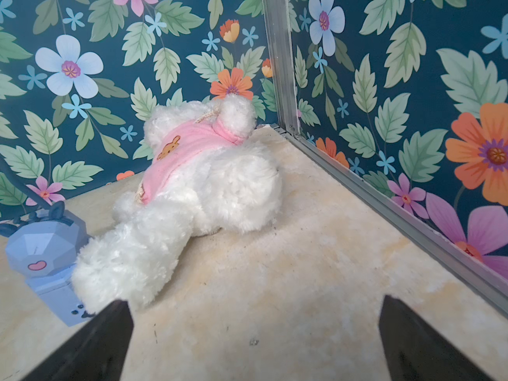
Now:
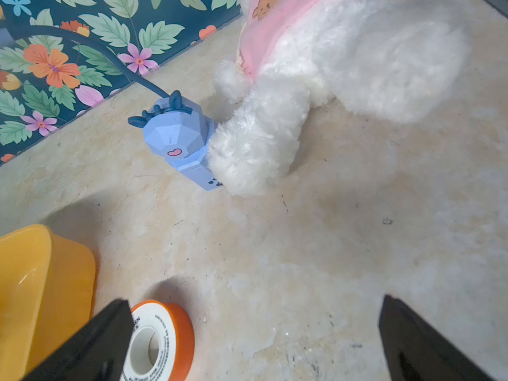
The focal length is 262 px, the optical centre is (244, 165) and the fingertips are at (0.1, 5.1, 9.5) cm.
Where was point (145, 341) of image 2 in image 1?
out of view
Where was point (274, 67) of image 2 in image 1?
[165, 195]
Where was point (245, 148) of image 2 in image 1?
[114, 255]
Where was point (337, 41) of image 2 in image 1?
[205, 171]
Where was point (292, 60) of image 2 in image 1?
[180, 189]
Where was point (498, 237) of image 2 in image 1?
[343, 346]
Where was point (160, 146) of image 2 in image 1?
[20, 256]
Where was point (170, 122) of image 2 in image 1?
[43, 231]
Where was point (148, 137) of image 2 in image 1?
[10, 245]
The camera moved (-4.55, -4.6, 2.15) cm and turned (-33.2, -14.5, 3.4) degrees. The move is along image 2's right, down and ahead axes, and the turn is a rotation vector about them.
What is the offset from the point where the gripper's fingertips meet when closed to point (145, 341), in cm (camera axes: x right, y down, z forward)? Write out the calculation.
Same point in image 1: out of view, so can't triangulate
Depth ≈ 23.3 cm
Right of the camera ≈ -8.9 cm
Down from the camera ≈ 14.7 cm
From the fingertips = (right, down, depth) − fingertips = (-8.9, 14.7, 23.3) − (0.1, 5.1, 9.5) = (-9.0, 9.6, 13.8) cm
If I closed now, would that point be between the fingertips? no
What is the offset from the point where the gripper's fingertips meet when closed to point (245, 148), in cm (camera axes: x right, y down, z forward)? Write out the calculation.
Same point in image 1: (114, 255)
Lens distortion: small
Corrected for the turn = (114, 255) rotated by (33.2, 14.5, -3.4) degrees = (193, 102)
Disparity in x = 193 − 245 = -52 px
Pixels from centre = 193 − 244 = -51 px
Depth = (focal length × move right − pixels from centre × move ahead) / disparity = (262 × (-4.55) − (-51) × 2.15) / (-52) = (-1192.1 − (-109.65)) / (-52) = -1082.45 / (-52) = 20.8 cm
Right of the camera ≈ 0.1 cm
Down from the camera ≈ -1.2 cm
From the fingertips = (right, down, depth) − fingertips = (0.1, -1.2, 20.8) − (0.1, 5.1, 9.5) = (0.0, -6.3, 11.3) cm
If I closed now, would that point be between the fingertips? no
